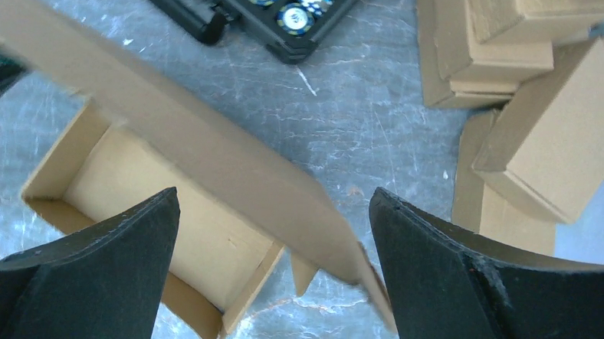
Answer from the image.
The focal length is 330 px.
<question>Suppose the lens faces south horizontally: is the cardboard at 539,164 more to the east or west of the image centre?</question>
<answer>west</answer>
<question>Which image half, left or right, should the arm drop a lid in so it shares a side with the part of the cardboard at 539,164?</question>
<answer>right</answer>
